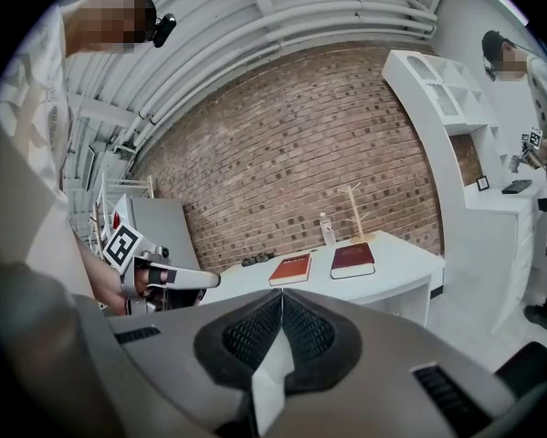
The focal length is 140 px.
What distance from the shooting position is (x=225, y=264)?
1.225 meters

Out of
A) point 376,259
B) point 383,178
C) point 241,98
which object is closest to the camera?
point 376,259

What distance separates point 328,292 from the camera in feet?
1.324

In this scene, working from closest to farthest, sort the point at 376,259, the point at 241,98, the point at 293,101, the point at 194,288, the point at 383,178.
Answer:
the point at 194,288
the point at 376,259
the point at 383,178
the point at 293,101
the point at 241,98

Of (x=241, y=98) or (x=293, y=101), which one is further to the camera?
(x=241, y=98)

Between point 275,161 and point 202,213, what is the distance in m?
0.832

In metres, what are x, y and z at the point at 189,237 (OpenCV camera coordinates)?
(-0.821, 0.175, 1.241)

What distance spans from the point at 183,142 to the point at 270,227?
1365 millimetres

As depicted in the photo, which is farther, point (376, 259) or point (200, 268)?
point (200, 268)

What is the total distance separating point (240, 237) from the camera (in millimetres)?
1146

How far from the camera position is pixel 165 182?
1411 millimetres

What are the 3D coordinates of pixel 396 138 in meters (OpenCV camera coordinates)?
(0.888, -0.597, 0.709)

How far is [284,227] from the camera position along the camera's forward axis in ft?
3.362

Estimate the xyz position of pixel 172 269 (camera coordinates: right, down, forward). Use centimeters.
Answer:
(-14.1, 6.8, 16.3)

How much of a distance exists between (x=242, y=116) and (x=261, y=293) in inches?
54.29

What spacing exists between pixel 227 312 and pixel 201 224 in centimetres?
137.8

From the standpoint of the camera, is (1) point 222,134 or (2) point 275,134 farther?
(1) point 222,134

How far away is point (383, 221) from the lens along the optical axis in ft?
2.639

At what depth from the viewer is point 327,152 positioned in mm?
883

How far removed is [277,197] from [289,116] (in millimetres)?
656

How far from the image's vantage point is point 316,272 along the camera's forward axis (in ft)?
1.879

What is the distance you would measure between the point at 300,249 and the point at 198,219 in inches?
39.52

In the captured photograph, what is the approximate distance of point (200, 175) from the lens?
1.231m
